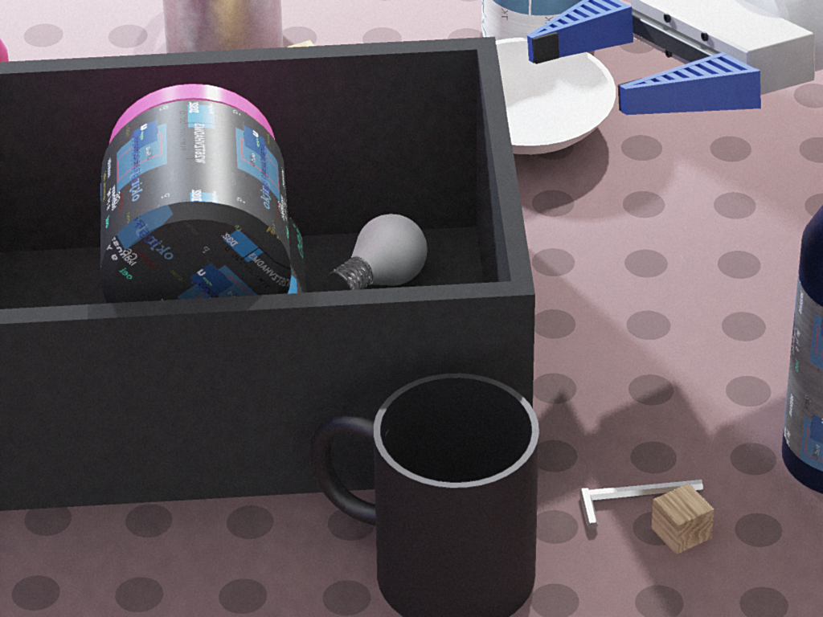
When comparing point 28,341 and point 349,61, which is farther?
point 349,61

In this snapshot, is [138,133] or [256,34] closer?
[138,133]

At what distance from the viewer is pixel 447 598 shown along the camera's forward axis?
143.5cm

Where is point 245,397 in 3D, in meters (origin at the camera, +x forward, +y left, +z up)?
(1.473, 0.078, -0.042)

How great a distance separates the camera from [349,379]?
1.470m

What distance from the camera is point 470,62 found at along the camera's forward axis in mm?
1590

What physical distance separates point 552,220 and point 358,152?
118 mm

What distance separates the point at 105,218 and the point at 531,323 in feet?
0.676

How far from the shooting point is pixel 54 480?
1.500 meters

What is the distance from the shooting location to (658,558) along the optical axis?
148.3cm

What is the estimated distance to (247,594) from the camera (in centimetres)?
146.8

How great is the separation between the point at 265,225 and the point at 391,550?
0.528 feet

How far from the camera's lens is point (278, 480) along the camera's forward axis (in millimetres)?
1510

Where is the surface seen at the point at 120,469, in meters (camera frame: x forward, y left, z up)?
(1.498, 0.139, -0.077)

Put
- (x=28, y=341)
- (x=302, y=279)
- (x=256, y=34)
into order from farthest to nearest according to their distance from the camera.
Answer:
(x=256, y=34) > (x=302, y=279) > (x=28, y=341)

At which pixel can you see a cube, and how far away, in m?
(682, 518), 1.474 m

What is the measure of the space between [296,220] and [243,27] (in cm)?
14.6

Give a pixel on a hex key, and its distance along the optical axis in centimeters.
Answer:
(626, 493), 151.0 centimeters

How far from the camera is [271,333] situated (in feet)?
4.749
